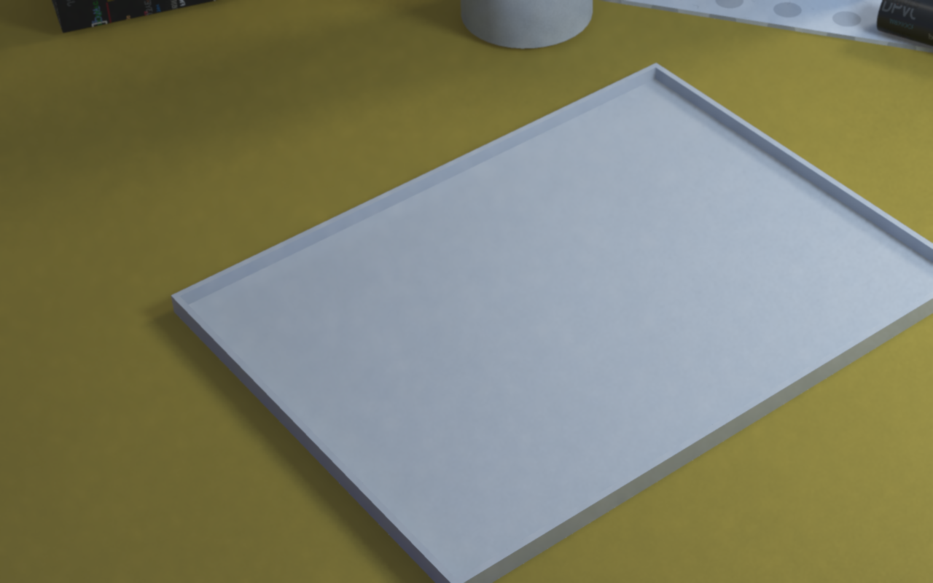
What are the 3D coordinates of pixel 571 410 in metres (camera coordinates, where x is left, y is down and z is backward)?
(-0.046, 0.053, -0.803)

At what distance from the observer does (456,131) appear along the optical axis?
3.177 feet

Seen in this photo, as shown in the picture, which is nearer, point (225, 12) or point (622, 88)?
point (622, 88)

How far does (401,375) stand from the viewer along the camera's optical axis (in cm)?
82.4

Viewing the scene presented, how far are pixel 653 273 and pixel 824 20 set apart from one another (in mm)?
245

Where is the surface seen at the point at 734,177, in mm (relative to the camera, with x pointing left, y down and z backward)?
(-137, -58, -925)

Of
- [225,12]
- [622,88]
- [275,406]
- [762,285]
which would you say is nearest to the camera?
[275,406]

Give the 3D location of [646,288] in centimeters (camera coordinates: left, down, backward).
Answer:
(-8.6, -0.1, -86.3)

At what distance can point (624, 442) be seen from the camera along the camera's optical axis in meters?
0.787

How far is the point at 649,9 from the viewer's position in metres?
1.052

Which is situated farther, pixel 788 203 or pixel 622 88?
pixel 622 88

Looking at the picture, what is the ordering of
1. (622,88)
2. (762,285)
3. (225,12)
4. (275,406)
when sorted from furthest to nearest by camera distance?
(225,12)
(622,88)
(762,285)
(275,406)

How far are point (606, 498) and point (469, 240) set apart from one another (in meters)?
0.187

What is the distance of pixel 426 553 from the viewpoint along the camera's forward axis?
2.409 ft

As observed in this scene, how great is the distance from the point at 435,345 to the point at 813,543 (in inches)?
7.82

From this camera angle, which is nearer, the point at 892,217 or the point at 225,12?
the point at 892,217

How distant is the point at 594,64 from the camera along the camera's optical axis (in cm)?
101.1

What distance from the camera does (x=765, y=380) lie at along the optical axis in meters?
0.813

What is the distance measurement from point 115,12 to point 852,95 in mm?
422

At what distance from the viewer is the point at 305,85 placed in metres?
1.006

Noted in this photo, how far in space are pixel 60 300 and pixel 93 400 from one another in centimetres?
7.5

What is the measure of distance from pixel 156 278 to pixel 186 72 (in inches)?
7.00

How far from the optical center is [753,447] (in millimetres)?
787
